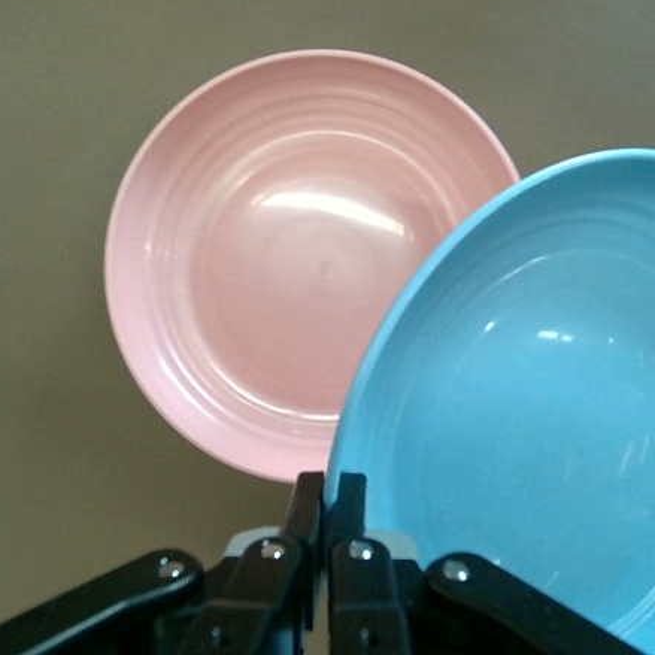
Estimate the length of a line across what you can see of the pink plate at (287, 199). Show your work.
Physical span ≈ 19.7 cm
Edges: (162, 413), (395, 63)
Apparent span = √((395 - 162)² + (413 - 63)²) = 420 px
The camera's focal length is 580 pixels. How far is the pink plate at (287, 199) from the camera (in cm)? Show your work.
Distance = focal length · physical span / apparent span = 580 · 19.7 / 420 = 27.2 cm
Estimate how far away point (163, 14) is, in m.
0.31
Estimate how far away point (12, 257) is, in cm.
31.0
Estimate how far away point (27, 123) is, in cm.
31.0
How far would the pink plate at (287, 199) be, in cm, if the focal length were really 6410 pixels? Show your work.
Distance = focal length · physical span / apparent span = 6410 · 19.7 / 420 = 300.7 cm
